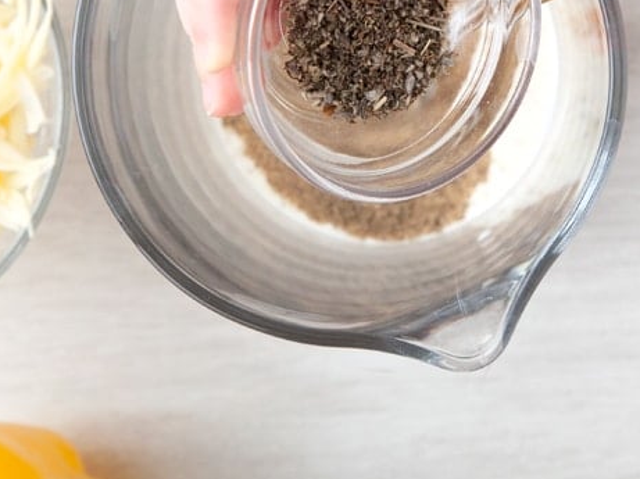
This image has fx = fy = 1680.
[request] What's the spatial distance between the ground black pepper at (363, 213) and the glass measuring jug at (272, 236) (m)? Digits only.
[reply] 0.025
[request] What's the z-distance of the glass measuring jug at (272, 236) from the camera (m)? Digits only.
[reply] 0.455
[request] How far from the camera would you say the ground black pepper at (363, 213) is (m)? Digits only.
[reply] 0.455
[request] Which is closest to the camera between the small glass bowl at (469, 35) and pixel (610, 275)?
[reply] small glass bowl at (469, 35)
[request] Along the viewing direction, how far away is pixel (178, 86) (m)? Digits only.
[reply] 0.459
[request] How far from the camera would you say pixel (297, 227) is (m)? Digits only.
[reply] 0.458
